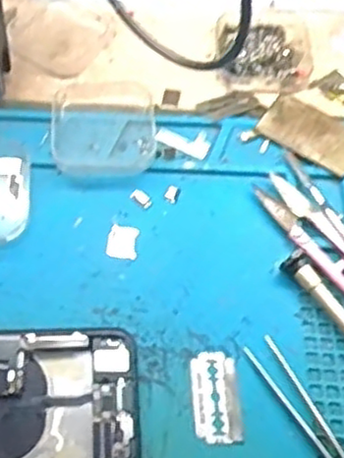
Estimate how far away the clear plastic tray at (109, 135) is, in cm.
43.9
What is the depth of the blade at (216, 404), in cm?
33.9
